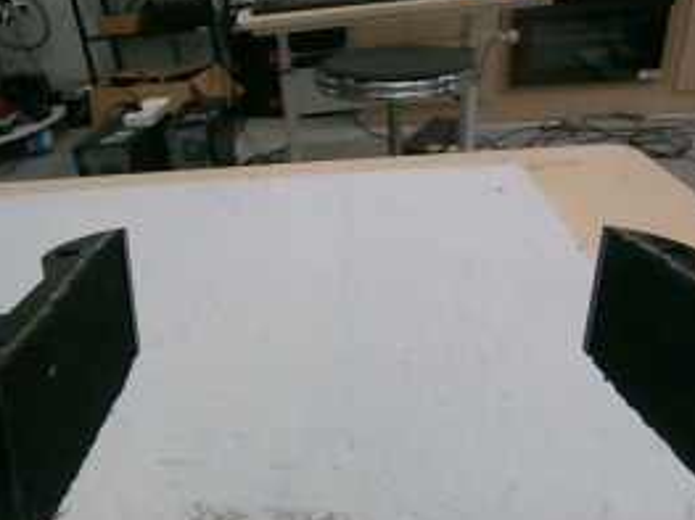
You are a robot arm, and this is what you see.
**What's the camera's distance to the spot at (659, 25)?
[1] 2.41 metres
[2] 5.17 metres**
1

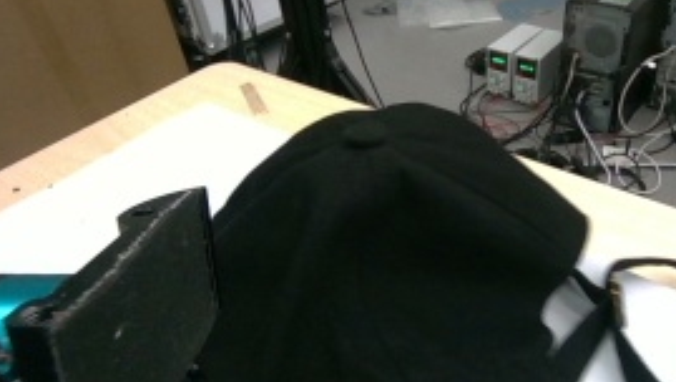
**What's the camera's distance to the spot at (41, 187)?
[1] 0.11 metres
[2] 0.44 metres
[3] 0.22 metres
[4] 0.89 metres**
2

